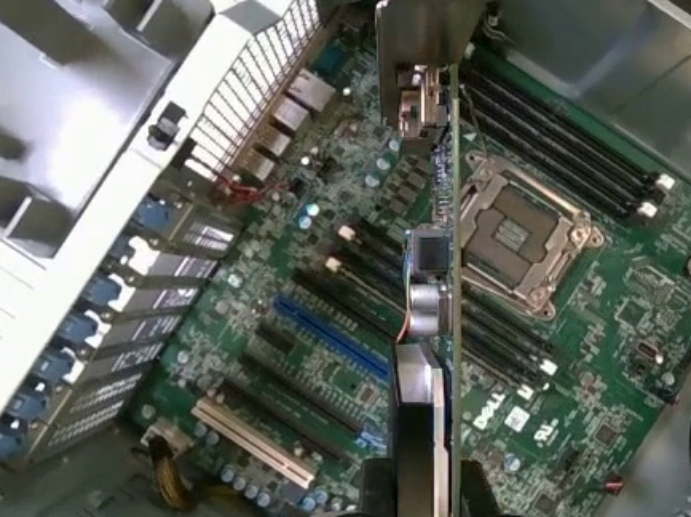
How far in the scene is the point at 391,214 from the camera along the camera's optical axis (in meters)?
0.397

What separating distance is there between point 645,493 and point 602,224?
0.178m

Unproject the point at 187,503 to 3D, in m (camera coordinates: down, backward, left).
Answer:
(0.134, -0.344, 0.087)

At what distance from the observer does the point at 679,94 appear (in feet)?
1.034

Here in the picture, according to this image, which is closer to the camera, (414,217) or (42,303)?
(42,303)

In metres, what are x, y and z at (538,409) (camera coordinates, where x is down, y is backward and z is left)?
(0.095, -0.390, -0.122)

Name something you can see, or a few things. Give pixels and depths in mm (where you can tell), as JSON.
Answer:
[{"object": "thin green-and-black gpu card", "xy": [433, 297]}, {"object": "green motherboard", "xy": [592, 318], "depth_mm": 389}]

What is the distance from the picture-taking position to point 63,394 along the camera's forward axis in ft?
0.964

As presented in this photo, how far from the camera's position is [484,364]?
1.281 feet

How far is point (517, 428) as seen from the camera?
0.389 m

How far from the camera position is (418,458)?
147mm

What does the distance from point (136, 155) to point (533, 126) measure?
248mm

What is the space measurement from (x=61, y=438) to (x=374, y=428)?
17.6 centimetres

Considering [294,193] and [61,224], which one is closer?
[294,193]

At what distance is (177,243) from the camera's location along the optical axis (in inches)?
12.10

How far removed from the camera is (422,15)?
0.143 meters

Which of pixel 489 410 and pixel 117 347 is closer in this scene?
pixel 117 347

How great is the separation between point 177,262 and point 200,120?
0.308 ft
